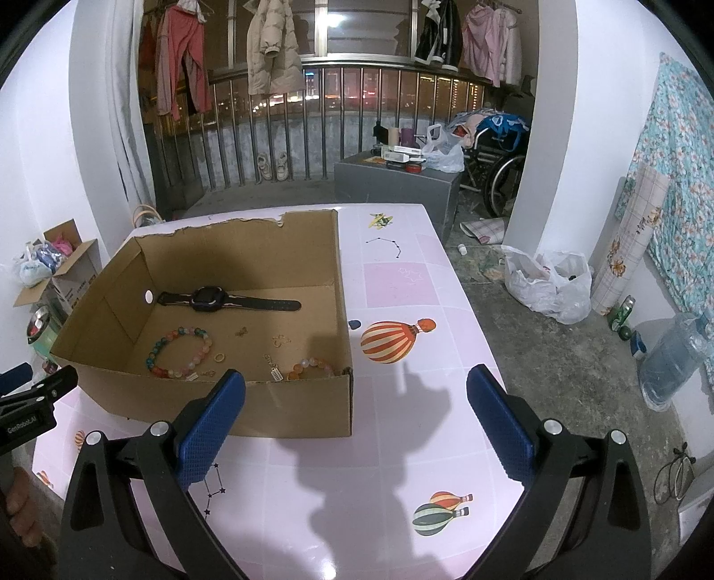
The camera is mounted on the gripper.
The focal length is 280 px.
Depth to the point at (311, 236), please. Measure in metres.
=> About 0.33 m
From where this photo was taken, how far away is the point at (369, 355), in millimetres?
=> About 292 mm
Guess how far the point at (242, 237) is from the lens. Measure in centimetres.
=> About 32 cm
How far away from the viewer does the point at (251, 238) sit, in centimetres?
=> About 32 cm
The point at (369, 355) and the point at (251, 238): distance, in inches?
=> About 8 in
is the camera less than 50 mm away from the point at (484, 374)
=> No
